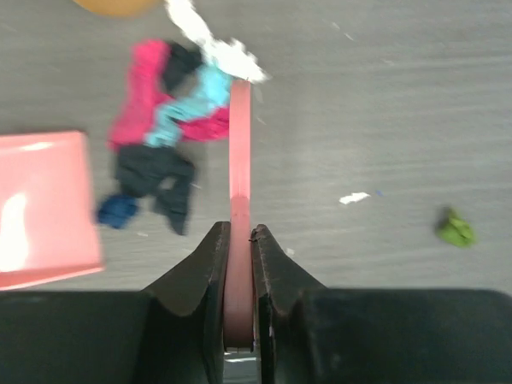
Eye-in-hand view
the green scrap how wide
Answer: 3.7 centimetres.
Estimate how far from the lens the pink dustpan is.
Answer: 37.2 centimetres.
